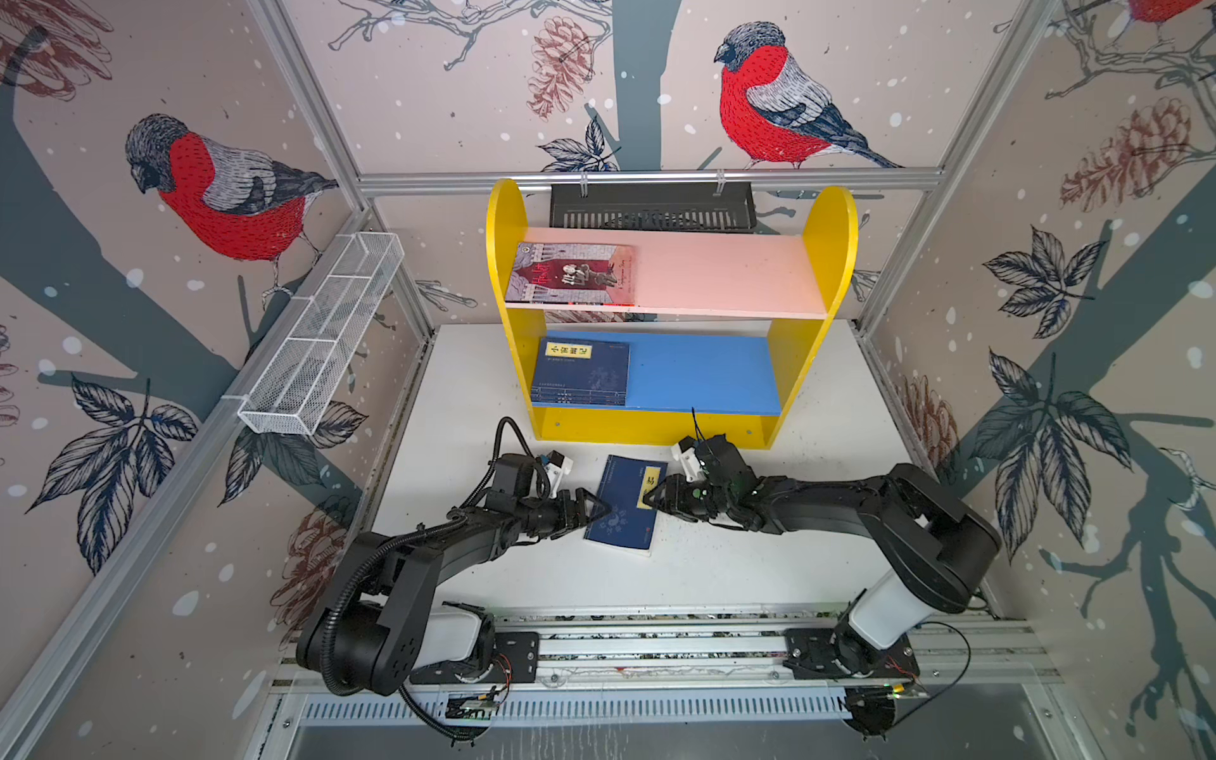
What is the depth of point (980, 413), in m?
0.860
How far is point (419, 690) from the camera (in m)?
0.724
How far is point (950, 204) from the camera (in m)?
0.958
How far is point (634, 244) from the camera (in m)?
0.780
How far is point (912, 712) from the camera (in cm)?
69.5
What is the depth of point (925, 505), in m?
0.511
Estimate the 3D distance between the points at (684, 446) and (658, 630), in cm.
31.5
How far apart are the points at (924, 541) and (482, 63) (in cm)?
96.1
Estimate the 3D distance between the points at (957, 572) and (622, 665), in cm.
52.0
